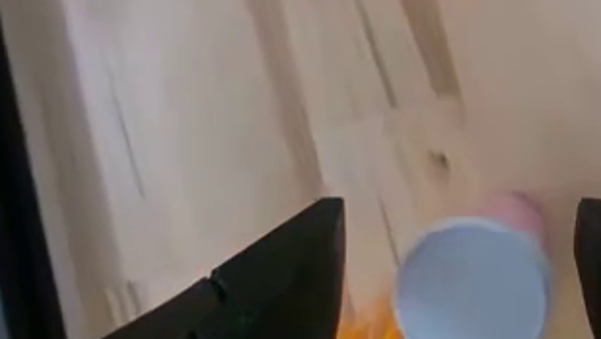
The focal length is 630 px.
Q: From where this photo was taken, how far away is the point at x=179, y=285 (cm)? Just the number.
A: 19.9
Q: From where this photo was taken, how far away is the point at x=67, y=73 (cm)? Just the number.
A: 21.1
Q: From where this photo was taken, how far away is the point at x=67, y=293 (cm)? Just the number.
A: 21.6
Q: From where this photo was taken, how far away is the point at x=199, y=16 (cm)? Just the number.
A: 19.0
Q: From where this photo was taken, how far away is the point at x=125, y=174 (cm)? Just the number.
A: 20.4
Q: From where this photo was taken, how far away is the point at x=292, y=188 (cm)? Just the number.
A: 18.2
